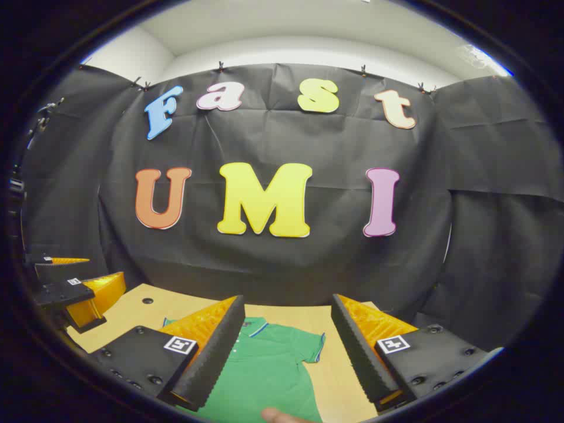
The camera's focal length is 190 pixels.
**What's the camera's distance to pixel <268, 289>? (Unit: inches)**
Approx. 28.2 inches.

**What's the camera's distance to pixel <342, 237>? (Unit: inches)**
Approx. 27.6 inches.

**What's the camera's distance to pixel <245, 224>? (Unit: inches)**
Approx. 28.1 inches.

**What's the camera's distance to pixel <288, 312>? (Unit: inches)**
Approx. 26.7 inches.

